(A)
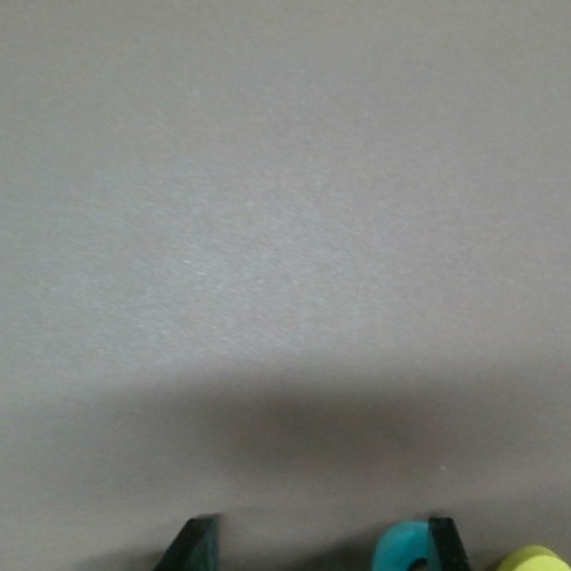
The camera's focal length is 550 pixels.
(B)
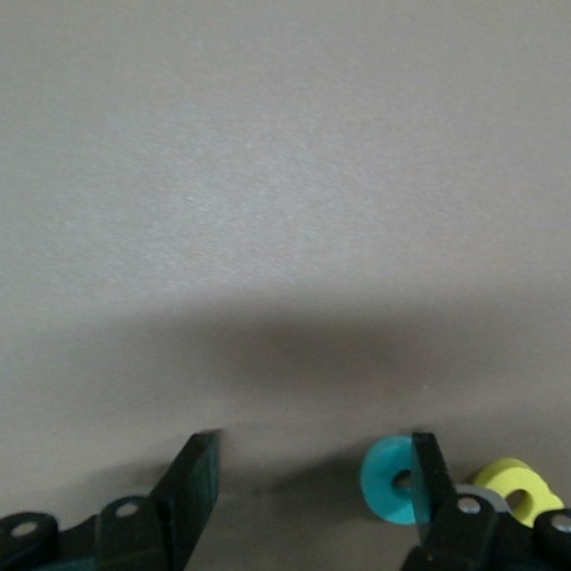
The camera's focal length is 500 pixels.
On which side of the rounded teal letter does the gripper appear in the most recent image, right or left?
left
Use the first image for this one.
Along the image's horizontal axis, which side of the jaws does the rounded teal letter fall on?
right
